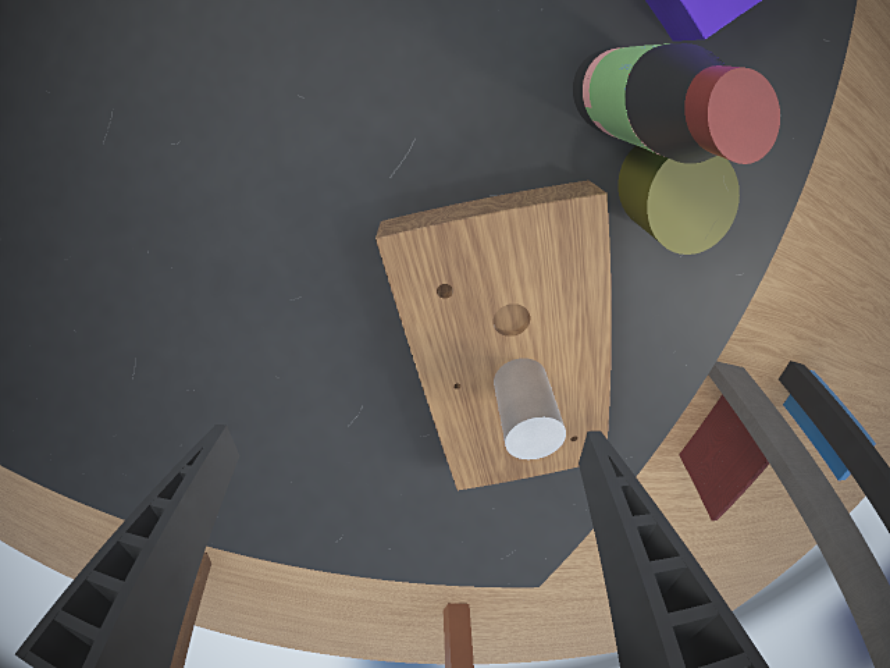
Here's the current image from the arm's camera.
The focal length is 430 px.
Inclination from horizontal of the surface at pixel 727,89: 0 degrees
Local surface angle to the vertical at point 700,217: 90 degrees
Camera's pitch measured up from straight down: 33 degrees
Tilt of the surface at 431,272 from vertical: 90 degrees
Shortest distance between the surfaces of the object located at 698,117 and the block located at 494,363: 0.027 meters
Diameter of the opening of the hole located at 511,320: 0.020 meters
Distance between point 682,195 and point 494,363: 0.133 meters
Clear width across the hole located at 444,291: 0.008 meters
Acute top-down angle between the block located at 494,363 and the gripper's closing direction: 78 degrees
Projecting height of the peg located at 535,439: 0.047 meters
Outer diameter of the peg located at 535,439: 0.031 meters
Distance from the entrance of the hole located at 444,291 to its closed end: 0.006 meters
